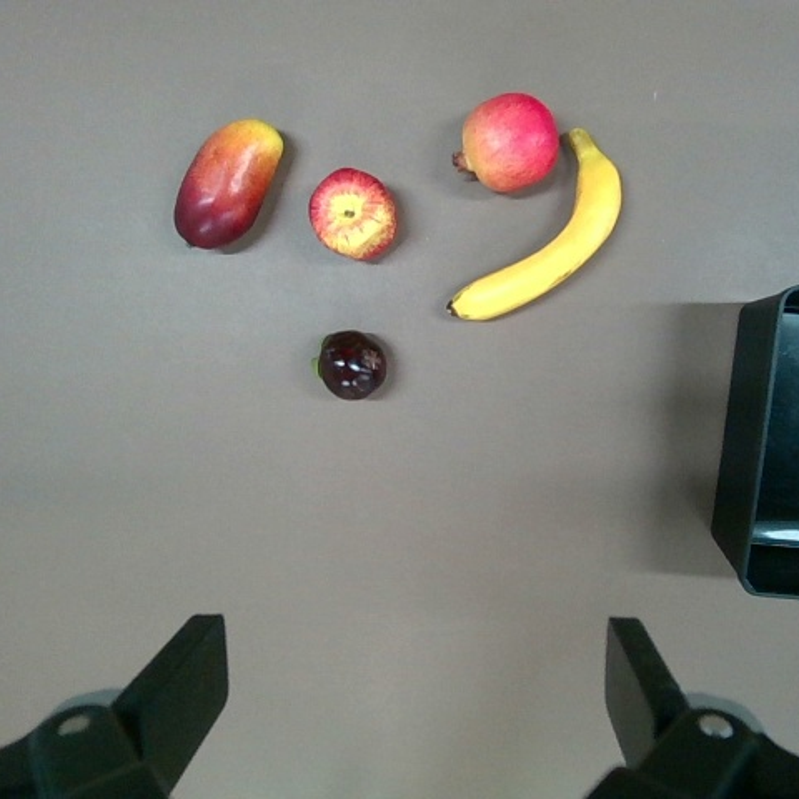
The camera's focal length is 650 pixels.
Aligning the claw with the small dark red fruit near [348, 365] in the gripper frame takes 0.08m left and 0.06m up.
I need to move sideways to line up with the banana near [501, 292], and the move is 0.05m right.
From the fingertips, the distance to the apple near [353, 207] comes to 0.43m.
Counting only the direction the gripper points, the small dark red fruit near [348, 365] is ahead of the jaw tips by 0.39m.
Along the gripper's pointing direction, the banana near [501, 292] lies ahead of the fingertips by 0.40m.
